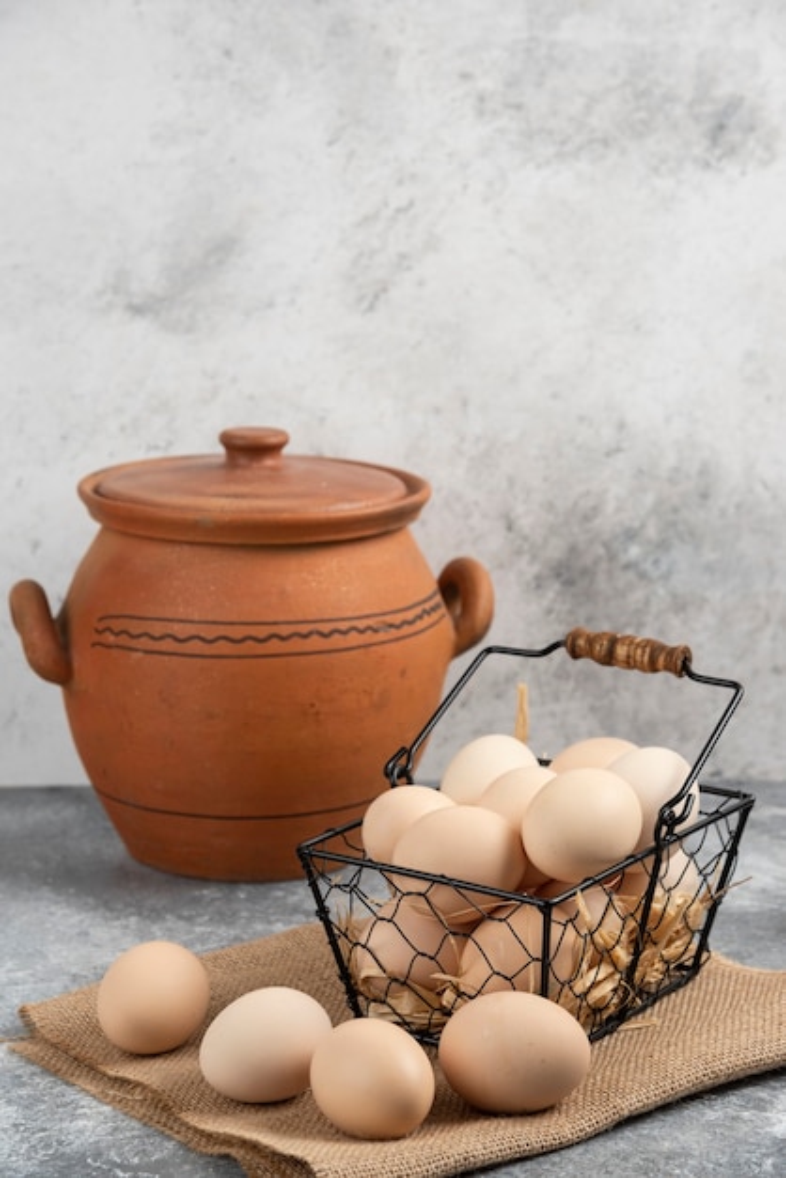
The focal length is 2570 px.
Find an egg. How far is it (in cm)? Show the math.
Pixel: (514, 1052)
Edges: (439, 1050), (591, 1056)
Apparent size = √((591 - 439)² + (1056 - 1050)²) = 152 px
Actual size ≈ 5.8 cm
Depth = focal length × actual size / apparent size = 2570 × 5.8 / 152 = 98.1 cm
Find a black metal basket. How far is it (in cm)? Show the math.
Pixel: (568, 926)
Edges: (339, 964), (749, 813)
Apparent size = √((749 - 339)² + (964 - 813)²) = 437 px
Actual size ≈ 18.1 cm
Depth = focal length × actual size / apparent size = 2570 × 18.1 / 437 = 106.4 cm
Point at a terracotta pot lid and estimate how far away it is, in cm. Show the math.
Pixel: (252, 495)
Edges: (79, 492), (425, 495)
Apparent size = √((425 - 79)² + (495 - 492)²) = 346 px
Actual size ≈ 16.9 cm
Depth = focal length × actual size / apparent size = 2570 × 16.9 / 346 = 125.5 cm
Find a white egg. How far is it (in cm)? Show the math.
Pixel: (484, 764)
Edges: (440, 789), (523, 742)
Apparent size = √((523 - 440)² + (789 - 742)²) = 95 px
Actual size ≈ 4.1 cm
Depth = focal length × actual size / apparent size = 2570 × 4.1 / 95 = 110.9 cm
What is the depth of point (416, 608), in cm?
129.3
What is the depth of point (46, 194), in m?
1.390
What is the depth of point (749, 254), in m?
1.414
